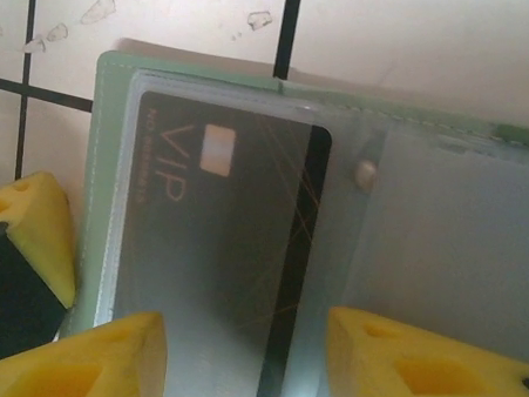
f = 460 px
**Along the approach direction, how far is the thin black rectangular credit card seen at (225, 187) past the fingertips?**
3 cm more.

